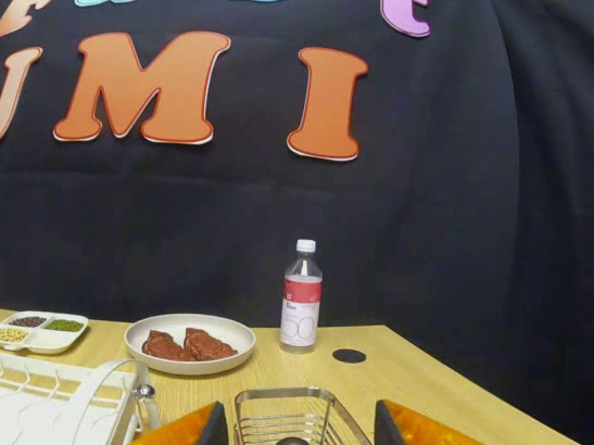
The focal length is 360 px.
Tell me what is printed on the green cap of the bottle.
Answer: The bottle's cap is white, not green, and no print can be made out on it.
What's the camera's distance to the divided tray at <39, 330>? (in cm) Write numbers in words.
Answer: Forty-three centimetres
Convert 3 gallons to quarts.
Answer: 12 quarts
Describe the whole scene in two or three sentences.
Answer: A wooden table holds a plate with two reddish-brown pieces that look like meat, a clear bottle with a pink and white label, a sectioned dish of small grains or beans, a white rack and a metal wire basket. Behind it hangs a dark cloth with large colourful letters, including an orange M and I. The dark and orange tips of a gripper show at the bottom edge.
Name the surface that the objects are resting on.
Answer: A light wooden tabletop
